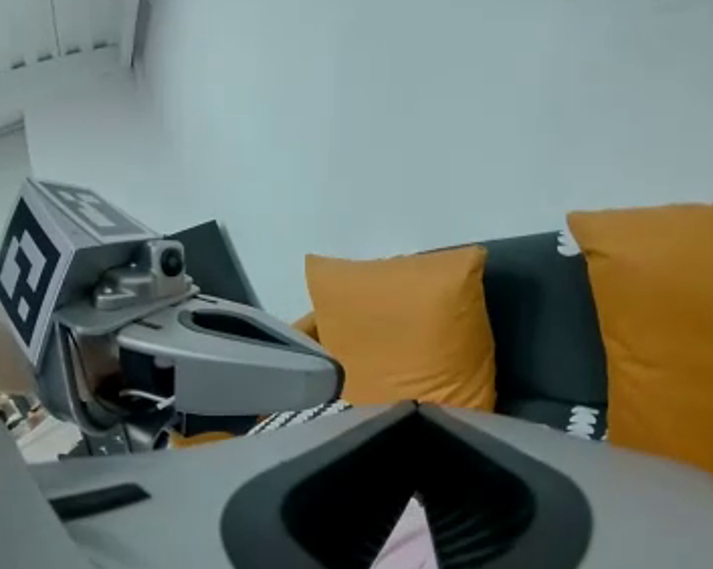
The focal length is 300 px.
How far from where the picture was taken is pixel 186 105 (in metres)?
1.617

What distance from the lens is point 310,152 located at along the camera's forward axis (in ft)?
3.142

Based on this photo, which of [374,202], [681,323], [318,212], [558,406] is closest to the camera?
[681,323]

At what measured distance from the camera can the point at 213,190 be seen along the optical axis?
1716mm

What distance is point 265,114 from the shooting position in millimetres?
1059

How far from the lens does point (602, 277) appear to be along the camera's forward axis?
277mm

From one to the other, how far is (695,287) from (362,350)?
56.4 cm

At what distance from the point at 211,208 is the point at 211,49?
93.9 centimetres

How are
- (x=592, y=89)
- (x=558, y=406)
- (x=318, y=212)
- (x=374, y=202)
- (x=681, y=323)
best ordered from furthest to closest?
(x=318, y=212)
(x=374, y=202)
(x=558, y=406)
(x=592, y=89)
(x=681, y=323)

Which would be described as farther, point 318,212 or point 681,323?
point 318,212

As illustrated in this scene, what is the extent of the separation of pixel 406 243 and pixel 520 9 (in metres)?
0.599

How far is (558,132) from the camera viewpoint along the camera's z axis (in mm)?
414

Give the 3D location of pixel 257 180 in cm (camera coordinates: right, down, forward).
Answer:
(-43.7, -43.6, 127.7)

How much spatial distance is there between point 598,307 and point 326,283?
0.592m

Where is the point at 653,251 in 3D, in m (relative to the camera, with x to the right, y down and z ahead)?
(0.296, -0.025, 0.219)

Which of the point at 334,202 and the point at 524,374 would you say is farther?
the point at 334,202

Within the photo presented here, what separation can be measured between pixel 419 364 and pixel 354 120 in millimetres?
643

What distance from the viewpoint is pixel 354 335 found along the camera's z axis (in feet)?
2.167

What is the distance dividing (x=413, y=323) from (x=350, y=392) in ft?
0.964

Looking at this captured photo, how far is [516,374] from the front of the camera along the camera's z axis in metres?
0.538

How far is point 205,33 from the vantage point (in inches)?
46.57

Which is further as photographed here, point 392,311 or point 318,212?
point 318,212

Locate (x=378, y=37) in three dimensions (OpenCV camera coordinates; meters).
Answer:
(0.029, -0.581, 0.588)
